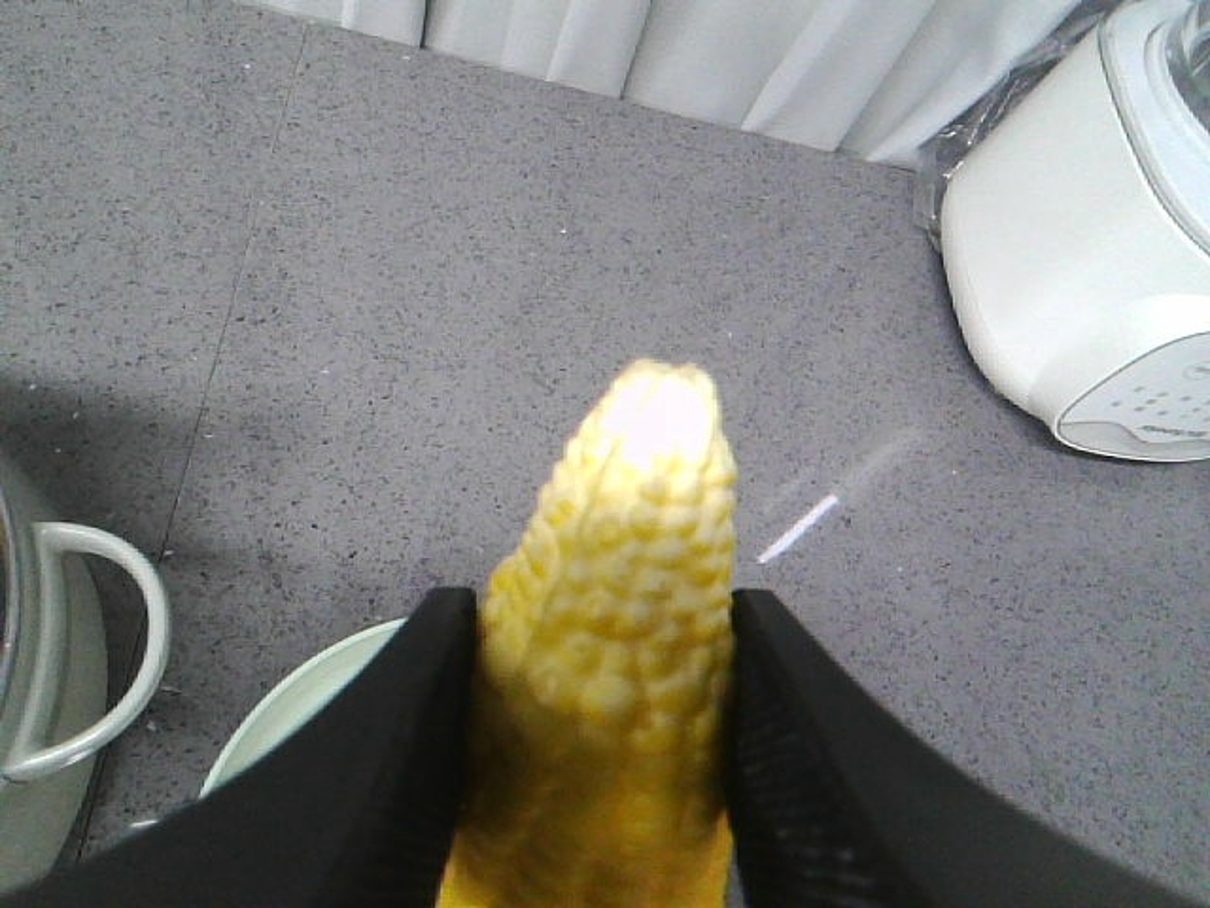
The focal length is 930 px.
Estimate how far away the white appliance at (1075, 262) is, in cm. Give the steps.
Actual size ~ 21.8 cm
Edge pixels: (1075, 50), (1075, 447)
Size in the image = 447 - 50 = 397 px
Depth = focal length * actual size / size in the image = 930 * 21.8 / 397 = 51.1 cm
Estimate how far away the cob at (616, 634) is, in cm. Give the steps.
Actual size ~ 2.9 cm
Edge pixels: (480, 633), (730, 636)
Size in the image = sqrt((730 - 480)**2 + (636 - 633)**2) = 250 px
Depth = focal length * actual size / size in the image = 930 * 2.9 / 250 = 10.8 cm
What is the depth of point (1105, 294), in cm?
47.9
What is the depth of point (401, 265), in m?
0.502
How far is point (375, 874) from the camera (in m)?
0.068
